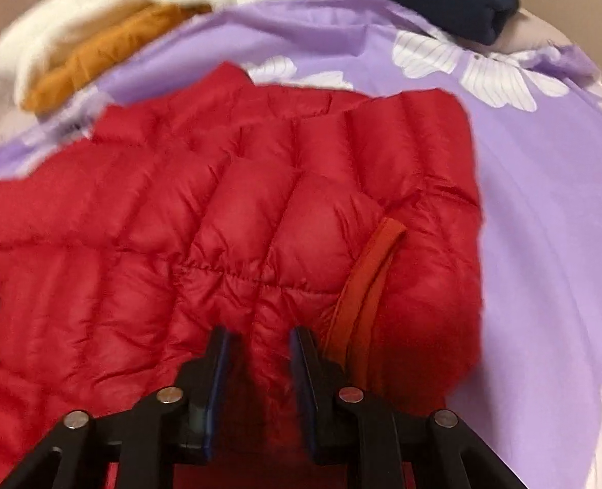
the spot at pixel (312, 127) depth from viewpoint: 19 cm.
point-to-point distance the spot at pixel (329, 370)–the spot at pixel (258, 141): 15 cm.
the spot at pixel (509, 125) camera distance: 21 cm.
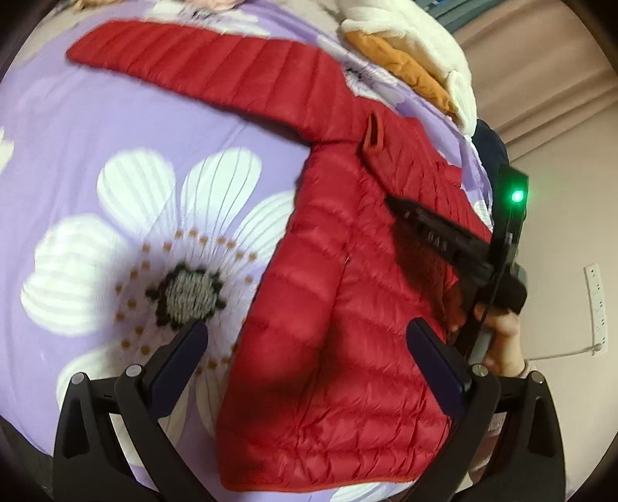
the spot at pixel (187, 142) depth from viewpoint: 16 cm.
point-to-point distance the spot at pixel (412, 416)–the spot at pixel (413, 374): 4 cm.
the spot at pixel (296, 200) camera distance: 20 cm.
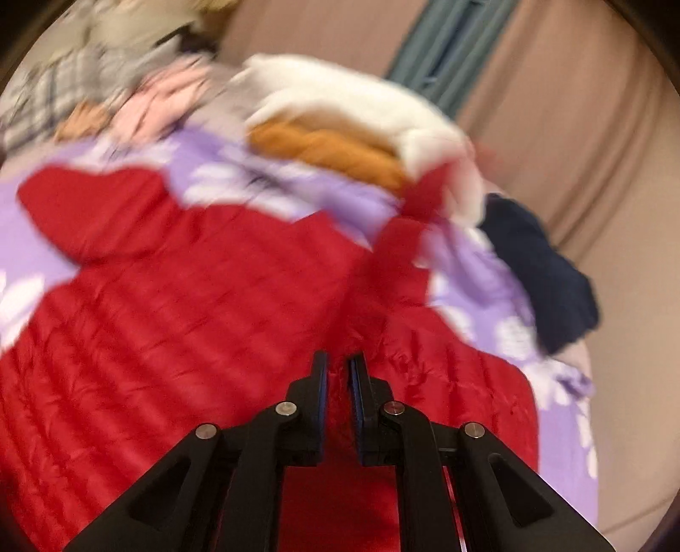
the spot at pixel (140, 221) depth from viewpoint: 21 cm.
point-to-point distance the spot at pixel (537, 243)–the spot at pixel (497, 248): 9 cm.
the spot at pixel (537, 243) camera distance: 36 cm.
